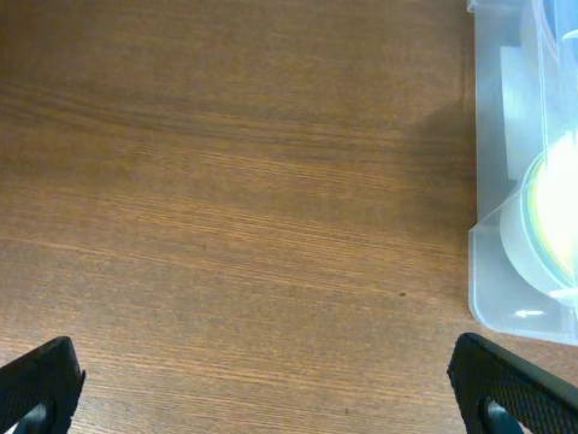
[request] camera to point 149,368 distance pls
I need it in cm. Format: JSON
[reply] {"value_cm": 27.1}
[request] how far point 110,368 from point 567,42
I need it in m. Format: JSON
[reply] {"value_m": 0.334}
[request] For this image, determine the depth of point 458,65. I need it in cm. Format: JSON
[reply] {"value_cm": 34.7}
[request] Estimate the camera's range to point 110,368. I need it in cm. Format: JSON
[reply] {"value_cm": 27.0}
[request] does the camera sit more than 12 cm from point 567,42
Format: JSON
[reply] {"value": true}
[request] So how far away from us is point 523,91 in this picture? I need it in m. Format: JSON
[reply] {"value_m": 0.340}
